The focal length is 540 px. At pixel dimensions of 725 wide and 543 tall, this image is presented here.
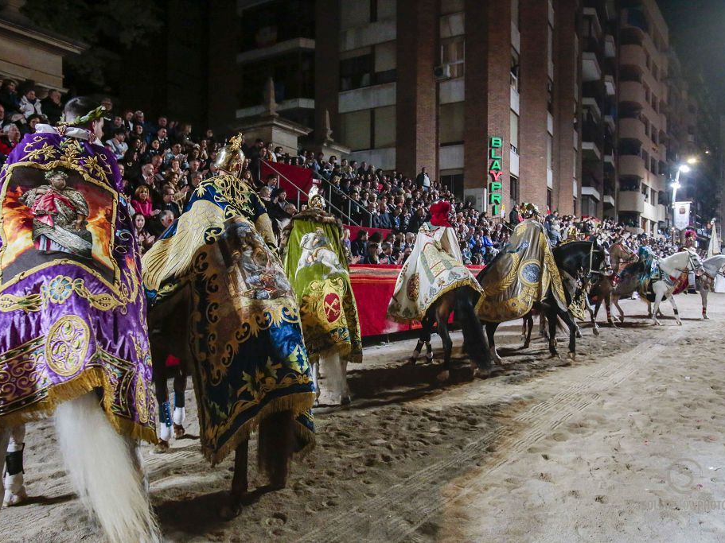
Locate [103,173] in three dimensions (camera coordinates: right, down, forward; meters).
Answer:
(-1.39, -0.52, 2.85)

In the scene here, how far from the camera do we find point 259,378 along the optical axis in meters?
3.17

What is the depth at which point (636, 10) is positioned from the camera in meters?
52.2

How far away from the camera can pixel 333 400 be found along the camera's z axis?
240 inches

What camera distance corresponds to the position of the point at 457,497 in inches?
146

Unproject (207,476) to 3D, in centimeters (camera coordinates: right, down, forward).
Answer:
(-115, 152, 395)

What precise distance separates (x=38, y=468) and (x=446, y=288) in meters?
5.02

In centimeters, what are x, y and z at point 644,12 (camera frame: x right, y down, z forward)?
(2781, -2563, 5343)

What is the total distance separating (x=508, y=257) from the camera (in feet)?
28.1

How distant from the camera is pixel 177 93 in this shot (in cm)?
2962

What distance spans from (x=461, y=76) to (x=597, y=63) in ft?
67.2

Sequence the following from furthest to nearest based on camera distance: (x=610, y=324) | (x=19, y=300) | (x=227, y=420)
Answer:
(x=610, y=324) > (x=227, y=420) > (x=19, y=300)

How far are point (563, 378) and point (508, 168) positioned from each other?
21113mm

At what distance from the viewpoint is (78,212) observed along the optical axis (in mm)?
2576

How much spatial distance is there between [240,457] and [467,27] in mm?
27213

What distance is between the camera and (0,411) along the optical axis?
7.01 ft

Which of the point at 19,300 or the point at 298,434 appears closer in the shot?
the point at 19,300

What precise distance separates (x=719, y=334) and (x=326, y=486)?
12.1m

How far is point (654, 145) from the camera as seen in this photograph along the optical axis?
2299 inches

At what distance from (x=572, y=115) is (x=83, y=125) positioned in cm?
3836

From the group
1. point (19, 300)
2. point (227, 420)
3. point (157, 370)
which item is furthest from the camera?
point (157, 370)

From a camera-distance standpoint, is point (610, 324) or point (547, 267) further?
point (610, 324)

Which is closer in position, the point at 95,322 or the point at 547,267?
the point at 95,322
